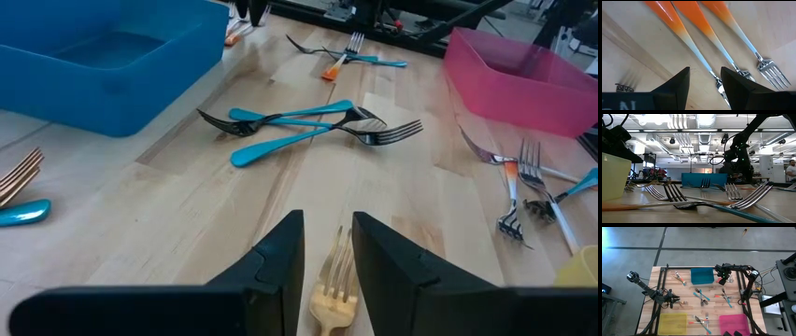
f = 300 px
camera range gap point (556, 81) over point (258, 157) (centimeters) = 25
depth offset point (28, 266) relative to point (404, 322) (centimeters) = 11
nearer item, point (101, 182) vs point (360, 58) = point (101, 182)
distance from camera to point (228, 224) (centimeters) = 22
